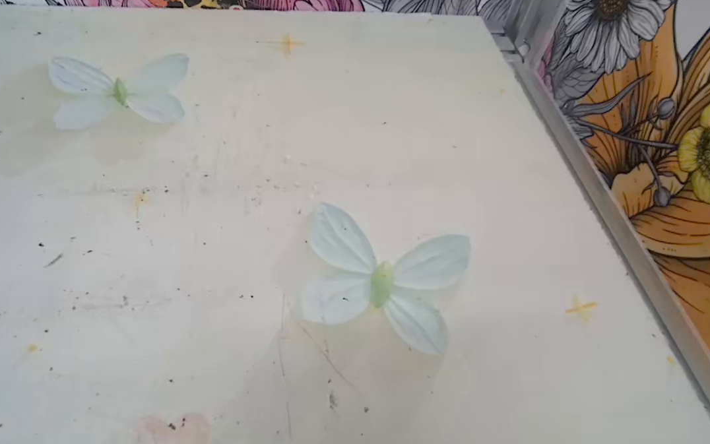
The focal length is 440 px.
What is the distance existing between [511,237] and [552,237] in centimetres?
2.9

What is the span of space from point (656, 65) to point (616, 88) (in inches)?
1.54

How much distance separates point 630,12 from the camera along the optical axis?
386 mm

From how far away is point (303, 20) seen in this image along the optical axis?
412 millimetres

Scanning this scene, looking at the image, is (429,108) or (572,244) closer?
(572,244)

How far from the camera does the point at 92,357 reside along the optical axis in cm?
21.1

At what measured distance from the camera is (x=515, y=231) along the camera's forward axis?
297mm

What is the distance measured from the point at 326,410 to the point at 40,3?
0.428 m

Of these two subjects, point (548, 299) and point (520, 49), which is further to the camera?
point (520, 49)

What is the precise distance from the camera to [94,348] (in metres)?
0.214

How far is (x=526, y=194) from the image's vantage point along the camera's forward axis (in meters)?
0.318

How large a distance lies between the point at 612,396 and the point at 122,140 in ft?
1.090

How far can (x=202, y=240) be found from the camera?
260 millimetres

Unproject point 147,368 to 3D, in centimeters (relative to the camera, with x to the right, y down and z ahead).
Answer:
(-10.3, 6.8, 21.1)

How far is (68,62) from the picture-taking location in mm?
339

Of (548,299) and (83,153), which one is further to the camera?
(83,153)

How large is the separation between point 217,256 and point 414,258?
4.62 inches

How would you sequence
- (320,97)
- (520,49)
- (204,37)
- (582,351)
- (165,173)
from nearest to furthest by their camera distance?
(582,351), (165,173), (320,97), (204,37), (520,49)

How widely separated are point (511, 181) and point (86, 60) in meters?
0.332

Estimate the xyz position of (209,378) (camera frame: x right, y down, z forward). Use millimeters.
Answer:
(-72, 73, 212)

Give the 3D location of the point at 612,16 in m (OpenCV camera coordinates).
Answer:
(0.220, -0.164, 0.403)

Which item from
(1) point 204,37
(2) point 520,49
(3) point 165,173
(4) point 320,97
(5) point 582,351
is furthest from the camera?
(2) point 520,49

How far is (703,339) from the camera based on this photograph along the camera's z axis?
318 millimetres
